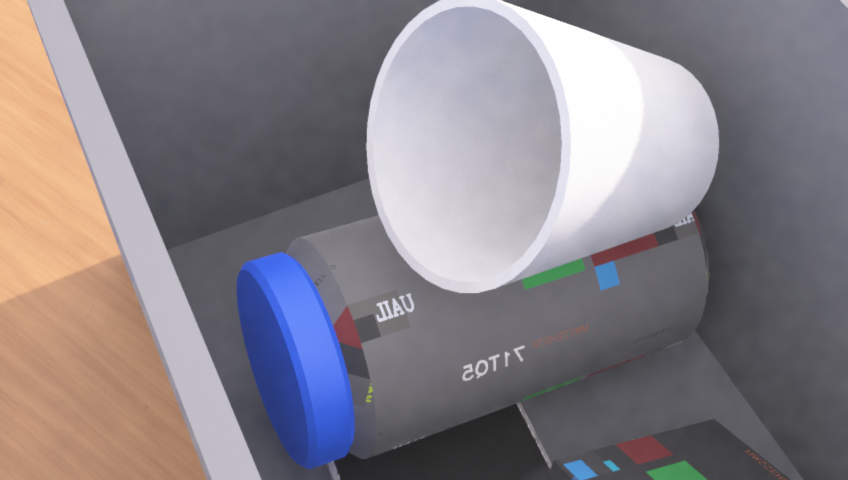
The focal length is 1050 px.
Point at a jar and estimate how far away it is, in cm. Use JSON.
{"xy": [438, 349], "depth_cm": 31.7}
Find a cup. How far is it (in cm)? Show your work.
Position in the image: (502, 144)
Edges: (370, 109), (683, 218)
Apparent size = √((683 − 370)² + (218 − 109)²) = 331 px
Real size ≈ 9.8 cm
Distance from the camera = focal length × real size ÷ apparent size = 1050 × 9.8 ÷ 331 = 31.1 cm
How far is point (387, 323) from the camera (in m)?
0.312
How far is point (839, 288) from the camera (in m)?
0.318
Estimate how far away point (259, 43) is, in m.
0.365
